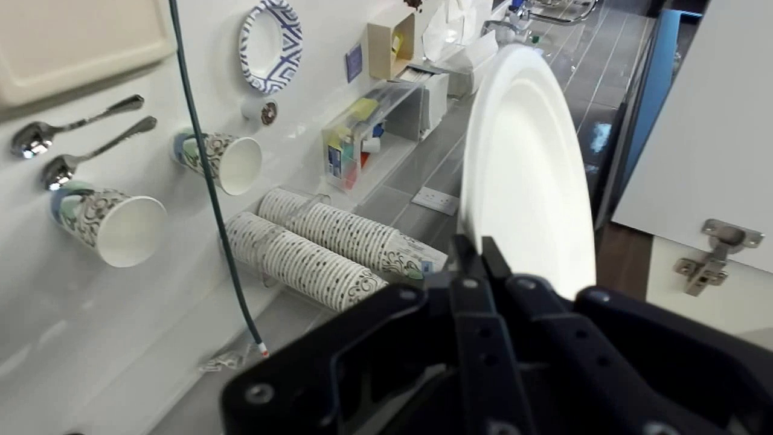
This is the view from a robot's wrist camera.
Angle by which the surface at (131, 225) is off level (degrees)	4
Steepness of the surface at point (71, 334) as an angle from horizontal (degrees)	0
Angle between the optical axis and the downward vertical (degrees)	71
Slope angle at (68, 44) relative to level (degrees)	1
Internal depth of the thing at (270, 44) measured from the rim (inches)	1
